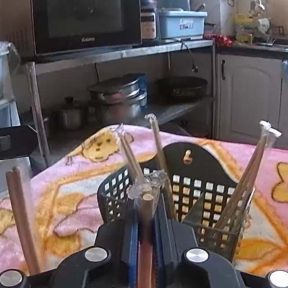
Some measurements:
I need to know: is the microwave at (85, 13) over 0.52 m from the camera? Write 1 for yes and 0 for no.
1
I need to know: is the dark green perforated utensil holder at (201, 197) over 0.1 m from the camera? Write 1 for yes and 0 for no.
1
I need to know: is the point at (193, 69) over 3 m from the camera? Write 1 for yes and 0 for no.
0
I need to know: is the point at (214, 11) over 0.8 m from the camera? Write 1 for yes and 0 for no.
1
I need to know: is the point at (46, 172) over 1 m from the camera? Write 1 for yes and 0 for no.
0
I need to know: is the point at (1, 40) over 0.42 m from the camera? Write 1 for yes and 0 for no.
1
